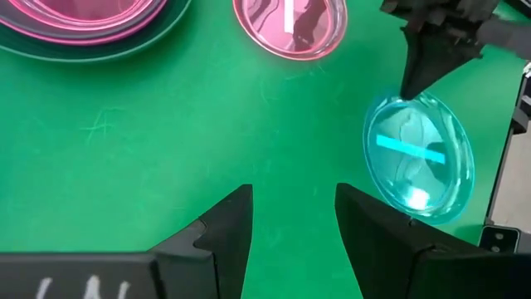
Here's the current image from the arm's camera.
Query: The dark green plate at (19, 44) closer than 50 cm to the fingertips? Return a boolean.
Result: true
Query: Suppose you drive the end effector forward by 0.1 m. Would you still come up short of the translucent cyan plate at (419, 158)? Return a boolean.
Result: true
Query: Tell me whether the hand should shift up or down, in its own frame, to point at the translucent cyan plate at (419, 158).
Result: down
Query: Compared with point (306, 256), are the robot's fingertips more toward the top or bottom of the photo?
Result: top
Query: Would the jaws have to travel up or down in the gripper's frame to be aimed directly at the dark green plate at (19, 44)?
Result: up
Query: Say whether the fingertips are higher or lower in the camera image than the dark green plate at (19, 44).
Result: lower
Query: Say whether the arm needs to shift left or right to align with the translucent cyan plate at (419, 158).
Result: right
